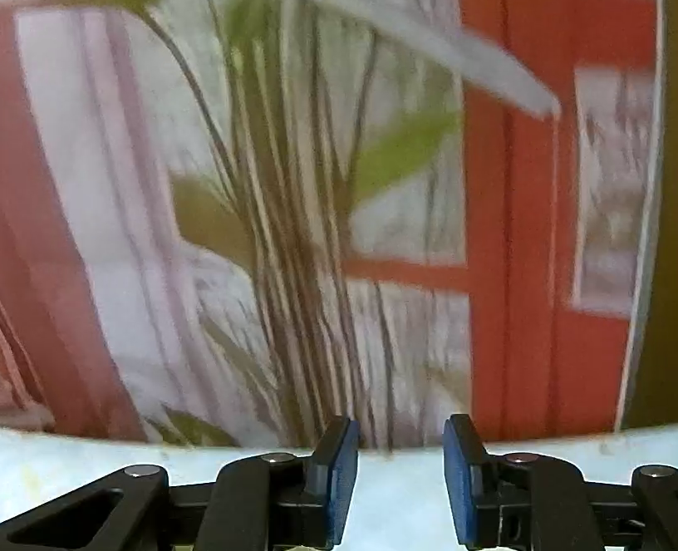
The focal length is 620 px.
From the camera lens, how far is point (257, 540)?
2.79 inches

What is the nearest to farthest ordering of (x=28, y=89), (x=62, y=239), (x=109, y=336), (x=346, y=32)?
(x=346, y=32) → (x=28, y=89) → (x=62, y=239) → (x=109, y=336)

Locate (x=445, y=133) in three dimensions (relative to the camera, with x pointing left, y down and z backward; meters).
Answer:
(-0.058, -0.078, -0.333)

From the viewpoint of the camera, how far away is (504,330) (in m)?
0.382

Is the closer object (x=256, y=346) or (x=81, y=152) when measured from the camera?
(x=81, y=152)

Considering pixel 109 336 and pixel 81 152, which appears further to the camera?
pixel 109 336

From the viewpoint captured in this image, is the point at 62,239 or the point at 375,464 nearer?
the point at 375,464

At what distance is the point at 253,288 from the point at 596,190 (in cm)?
22.7

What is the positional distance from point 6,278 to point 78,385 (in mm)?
116

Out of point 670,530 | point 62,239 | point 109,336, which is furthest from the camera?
point 109,336

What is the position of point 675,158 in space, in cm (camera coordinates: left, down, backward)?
(-19.0, -6.8, -31.2)

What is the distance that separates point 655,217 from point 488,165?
0.105m

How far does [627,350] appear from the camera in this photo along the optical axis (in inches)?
14.58

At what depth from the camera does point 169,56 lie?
0.345 m

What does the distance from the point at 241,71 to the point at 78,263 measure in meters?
0.204

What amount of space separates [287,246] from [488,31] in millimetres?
178

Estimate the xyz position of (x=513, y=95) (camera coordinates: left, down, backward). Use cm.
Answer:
(-9.2, -9.7, -31.4)

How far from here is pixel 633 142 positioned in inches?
12.15

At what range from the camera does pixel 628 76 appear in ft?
0.958

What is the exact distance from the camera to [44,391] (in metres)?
0.536

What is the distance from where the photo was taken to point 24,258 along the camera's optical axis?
1.481 feet

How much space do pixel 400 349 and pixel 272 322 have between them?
8.9cm

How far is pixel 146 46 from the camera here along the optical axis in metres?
0.345
